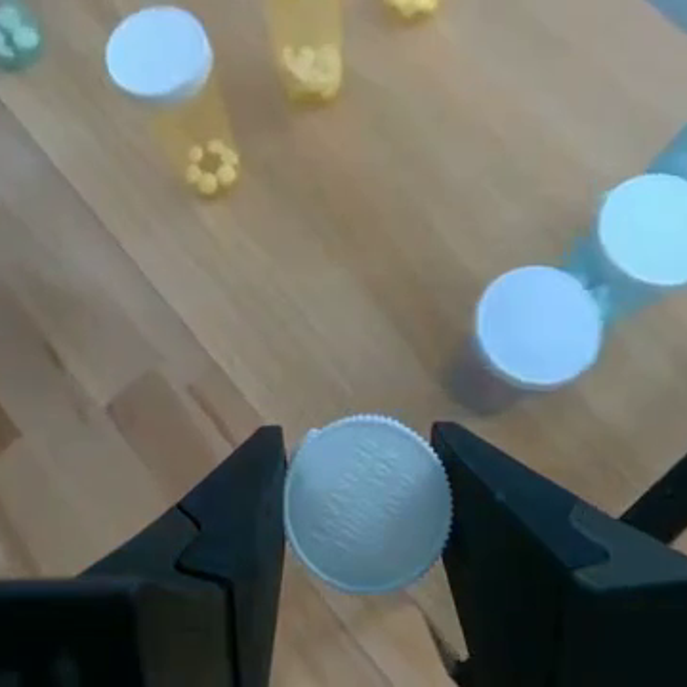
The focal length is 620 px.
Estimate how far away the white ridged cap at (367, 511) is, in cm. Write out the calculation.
Actual size ≈ 2.6 cm
Opposite edges: (367, 415), (367, 594)
Size in the image = 594 − 415 = 179 px
Depth = focal length × actual size ÷ size in the image = 620 × 2.6 ÷ 179 = 9.0 cm
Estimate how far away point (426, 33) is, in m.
0.222
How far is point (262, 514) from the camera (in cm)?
7.6
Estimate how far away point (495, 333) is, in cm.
13.4
